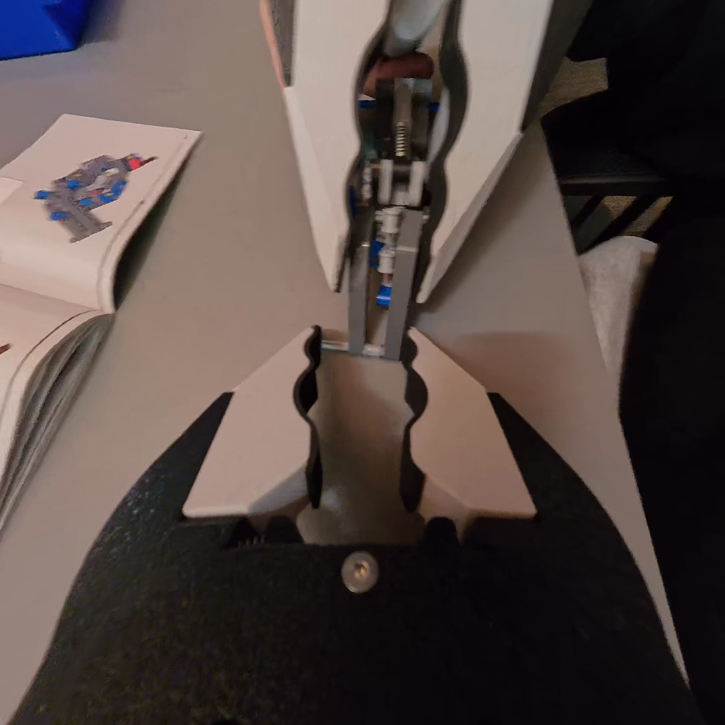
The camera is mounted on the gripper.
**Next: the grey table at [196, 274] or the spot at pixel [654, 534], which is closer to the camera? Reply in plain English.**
That's the spot at pixel [654, 534].

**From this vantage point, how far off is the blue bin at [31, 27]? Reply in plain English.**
21.5 centimetres or so.

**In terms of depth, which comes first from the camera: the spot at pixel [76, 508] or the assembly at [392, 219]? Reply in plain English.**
The closer one is the assembly at [392, 219].

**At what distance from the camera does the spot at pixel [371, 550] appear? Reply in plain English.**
Estimated at 5.3 centimetres.

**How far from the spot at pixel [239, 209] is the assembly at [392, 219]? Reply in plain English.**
I get 11.4 centimetres.

